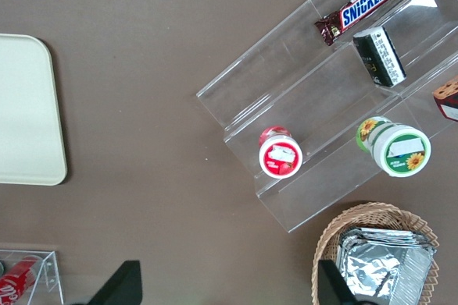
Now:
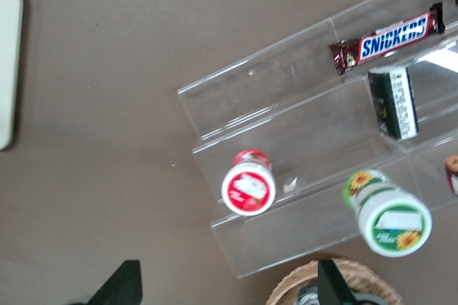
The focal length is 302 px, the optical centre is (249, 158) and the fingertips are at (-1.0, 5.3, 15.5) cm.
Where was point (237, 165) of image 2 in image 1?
[266, 140]
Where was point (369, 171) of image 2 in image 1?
[373, 117]
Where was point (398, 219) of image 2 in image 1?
[403, 146]
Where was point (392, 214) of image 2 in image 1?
[398, 143]
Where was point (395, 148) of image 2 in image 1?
[390, 94]
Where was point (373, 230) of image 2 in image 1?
[386, 159]
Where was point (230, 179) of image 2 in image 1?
[264, 152]
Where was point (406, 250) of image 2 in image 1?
[416, 168]
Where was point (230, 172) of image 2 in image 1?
[263, 147]
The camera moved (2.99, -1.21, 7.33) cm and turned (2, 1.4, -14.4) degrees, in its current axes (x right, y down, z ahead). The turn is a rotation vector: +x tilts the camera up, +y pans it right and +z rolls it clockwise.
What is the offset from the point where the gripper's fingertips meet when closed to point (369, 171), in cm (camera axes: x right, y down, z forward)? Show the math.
Same point in image 1: (373, 117)
Lens distortion: small
Corrected for the turn = (373, 117) rotated by (-2, -1.4, 14.4) degrees = (369, 159)
Shift in y = 159 - 171 = -12 px
Pixels from centre = 159 - 158 = 1 px
Depth = (focal length · move down - pixels from centre · move ahead) / shift = (302 · (-1.21) - 1 · 7.33) / (-12) = (-365.42 - 7.33) / (-12) = -372.75 / (-12) = 31.1 cm
Right of the camera = (x - centre x) · depth / focal length = (369 - 249) · 31.1 / 302 = 12.4 cm
Down from the camera = (y - centre y) · depth / focal length = (171 - 158) · 31.1 / 302 = 1.3 cm
Offset = (right, down, depth) - fingertips = (12.4, 1.3, 31.1) - (-1.0, 5.3, 15.5) = (13.4, -4.0, 15.6) cm
Between the fingers? no
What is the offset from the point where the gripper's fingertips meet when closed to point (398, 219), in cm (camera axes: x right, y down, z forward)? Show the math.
Same point in image 1: (403, 146)
Lens distortion: small
Corrected for the turn = (403, 146) rotated by (-2, -1.4, 14.4) degrees = (391, 194)
Shift in y = 194 - 219 = -25 px
Pixels from centre = 194 - 158 = 36 px
Depth = (focal length · move down - pixels from centre · move ahead) / shift = (302 · (-1.21) - 36 · 7.33) / (-25) = (-365.42 - 263.88) / (-25) = -629.3 / (-25) = 25.2 cm
Right of the camera = (x - centre x) · depth / focal length = (398 - 249) · 25.2 / 302 = 12.4 cm
Down from the camera = (y - centre y) · depth / focal length = (219 - 158) · 25.2 / 302 = 5.1 cm
Offset = (right, down, depth) - fingertips = (12.4, 5.1, 25.2) - (-1.0, 5.3, 15.5) = (13.4, -0.2, 9.7) cm
Between the fingers? no
